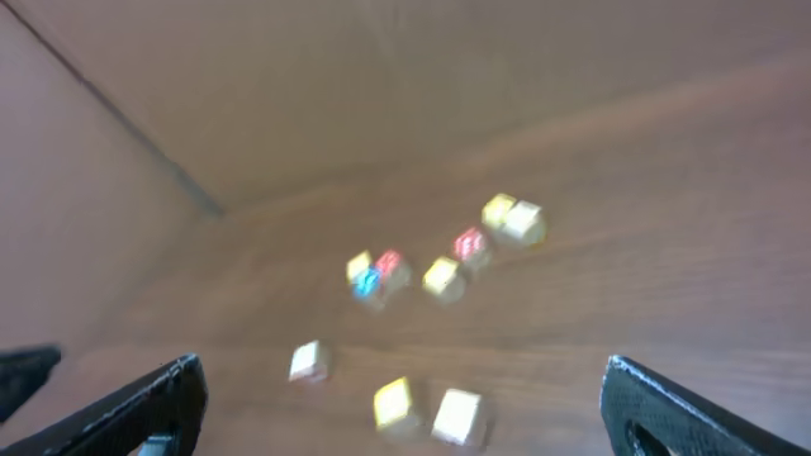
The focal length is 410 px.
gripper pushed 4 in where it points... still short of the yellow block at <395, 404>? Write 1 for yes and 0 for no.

1

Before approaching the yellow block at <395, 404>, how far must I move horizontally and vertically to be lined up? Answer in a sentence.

Aiming the tool tip at the yellow block at <395, 404> without moving forward requires 0 in to the left and 8 in down.

